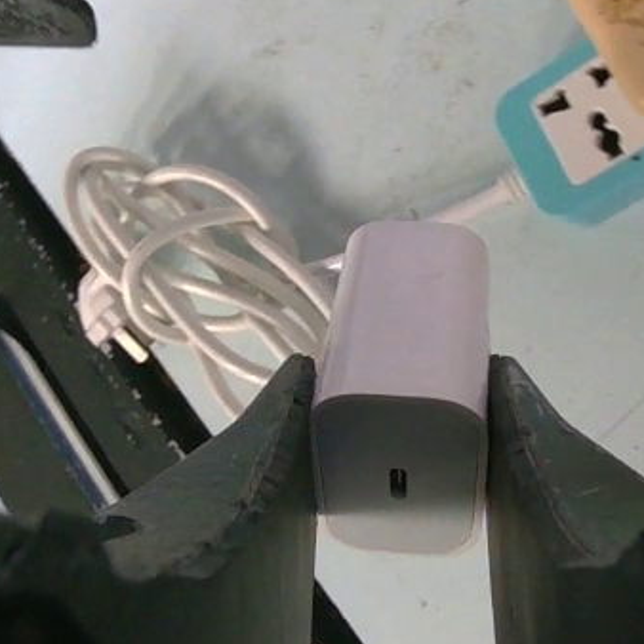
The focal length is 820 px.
The overall length of the white plug at (402,382) works out to 56 millimeters.
The white plug at (402,382) measures 25 millimeters across.
The picture puts the white plug at (402,382) at a depth of 118 millimeters.
